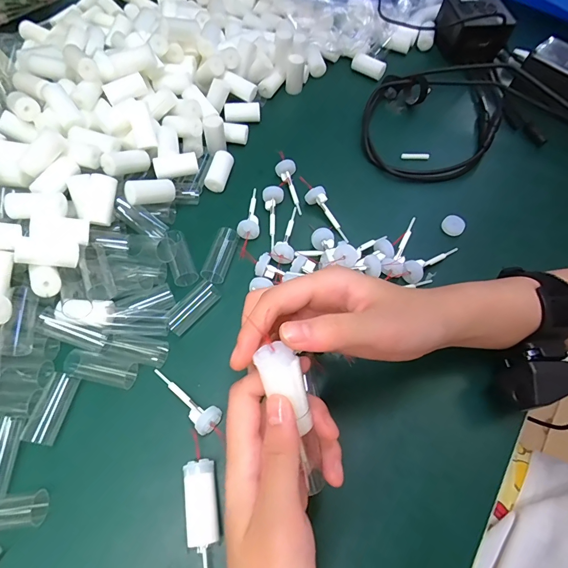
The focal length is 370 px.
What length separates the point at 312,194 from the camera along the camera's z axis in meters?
0.369

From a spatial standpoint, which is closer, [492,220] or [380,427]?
[380,427]

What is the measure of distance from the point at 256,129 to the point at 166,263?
205 mm

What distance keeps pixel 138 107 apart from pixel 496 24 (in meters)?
0.453

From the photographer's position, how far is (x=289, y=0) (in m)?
0.482

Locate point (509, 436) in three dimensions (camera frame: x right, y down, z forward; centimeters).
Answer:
(17.2, 11.6, 28.2)

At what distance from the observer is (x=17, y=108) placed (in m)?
0.331

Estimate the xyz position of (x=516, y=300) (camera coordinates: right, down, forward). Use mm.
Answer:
(158, 11, 251)

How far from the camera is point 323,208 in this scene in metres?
0.367

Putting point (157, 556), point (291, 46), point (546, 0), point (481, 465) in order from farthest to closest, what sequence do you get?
point (546, 0), point (291, 46), point (481, 465), point (157, 556)

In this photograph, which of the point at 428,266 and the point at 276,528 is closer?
the point at 276,528

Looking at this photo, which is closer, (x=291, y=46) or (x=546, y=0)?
(x=291, y=46)

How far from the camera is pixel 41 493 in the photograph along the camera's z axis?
249mm

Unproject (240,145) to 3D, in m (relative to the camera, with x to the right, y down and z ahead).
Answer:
(-0.048, -0.154, 0.413)

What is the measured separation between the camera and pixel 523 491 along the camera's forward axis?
0.406m

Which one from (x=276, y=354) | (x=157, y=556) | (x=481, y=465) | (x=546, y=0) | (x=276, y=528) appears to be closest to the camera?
(x=276, y=528)

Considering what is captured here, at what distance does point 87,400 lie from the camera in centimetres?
28.3

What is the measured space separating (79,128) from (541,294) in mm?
407

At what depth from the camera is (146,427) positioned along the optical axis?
0.278 m

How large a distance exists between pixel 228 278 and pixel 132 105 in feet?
0.634

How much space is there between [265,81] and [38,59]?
0.239 metres

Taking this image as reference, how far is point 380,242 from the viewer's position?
0.340 m

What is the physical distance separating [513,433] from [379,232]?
241mm
